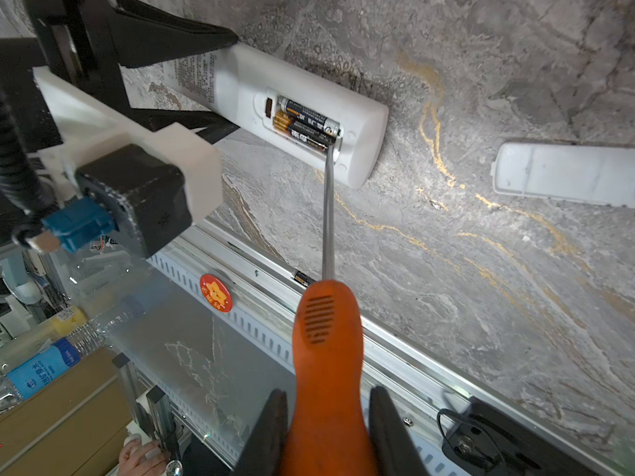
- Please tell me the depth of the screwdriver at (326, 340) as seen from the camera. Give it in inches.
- about 3.4 in
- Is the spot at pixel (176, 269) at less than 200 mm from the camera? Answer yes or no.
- no
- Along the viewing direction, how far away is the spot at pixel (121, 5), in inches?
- about 6.9 in
